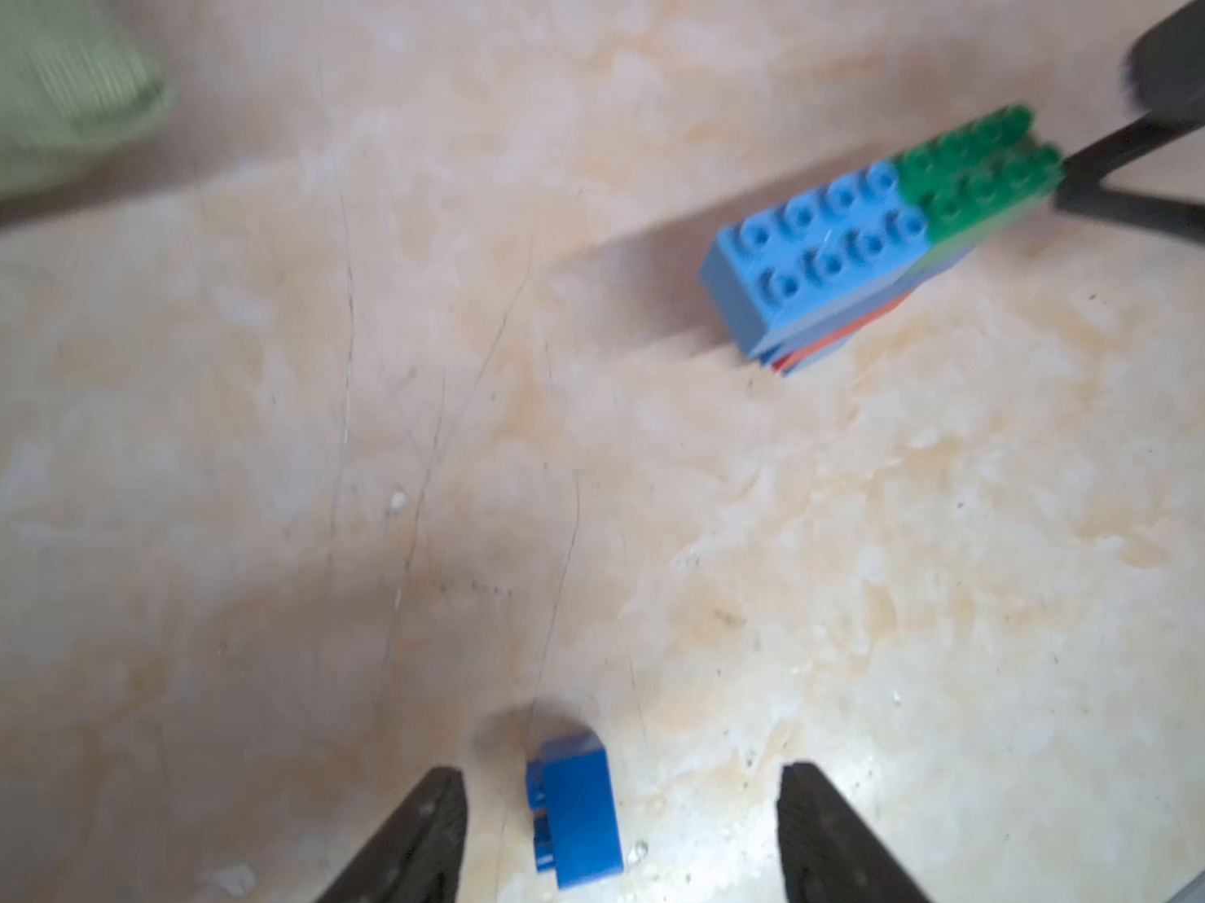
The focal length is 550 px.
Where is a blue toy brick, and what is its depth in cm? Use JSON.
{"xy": [793, 262], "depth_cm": 16.0}
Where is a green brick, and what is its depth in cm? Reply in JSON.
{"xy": [978, 174], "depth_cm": 17.6}
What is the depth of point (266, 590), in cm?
18.8
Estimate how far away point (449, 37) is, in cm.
25.3
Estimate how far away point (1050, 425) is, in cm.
25.7
